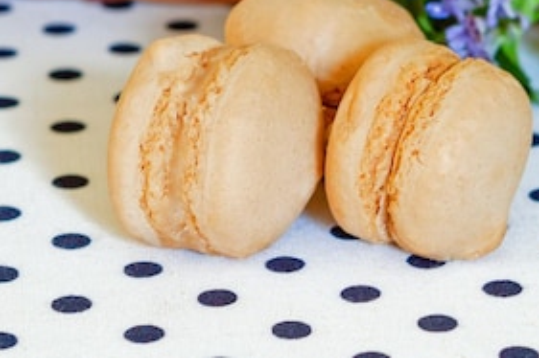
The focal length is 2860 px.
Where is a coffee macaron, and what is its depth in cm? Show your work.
Position in the image: (428, 152)
Edges: (409, 251), (445, 48)
Span in the image = √((445 - 409)² + (251 - 48)²) = 206 px
Physical span ≈ 4.0 cm
Distance = focal length · physical span / span in the image = 2860 · 4.0 / 206 = 55.5 cm
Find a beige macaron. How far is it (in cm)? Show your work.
Position in the image: (213, 146)
Edges: (137, 238), (292, 54)
Span in the image = √((292 - 137)² + (238 - 54)²) = 241 px
Physical span ≈ 4.6 cm
Distance = focal length · physical span / span in the image = 2860 · 4.6 / 241 = 54.6 cm
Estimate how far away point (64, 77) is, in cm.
63.5
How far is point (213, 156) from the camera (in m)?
0.541
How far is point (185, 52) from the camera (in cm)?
56.1
